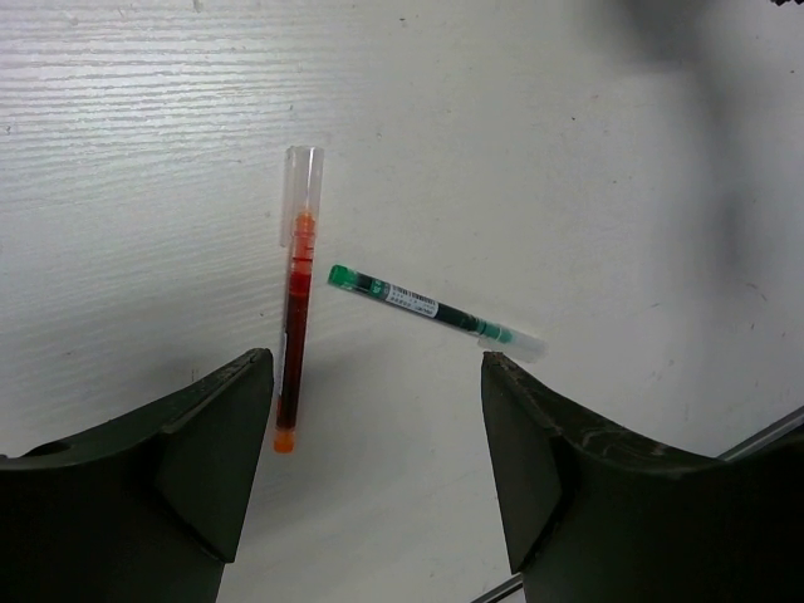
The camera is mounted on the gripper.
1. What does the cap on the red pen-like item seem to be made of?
Clear plastic
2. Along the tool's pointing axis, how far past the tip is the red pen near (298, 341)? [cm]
~5.0 cm
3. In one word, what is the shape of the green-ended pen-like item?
Cylindrical
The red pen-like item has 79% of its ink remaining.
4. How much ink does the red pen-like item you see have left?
79%
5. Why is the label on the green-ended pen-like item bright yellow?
The label on that item is white, not bright yellow.
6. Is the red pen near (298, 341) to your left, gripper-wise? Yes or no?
Yes
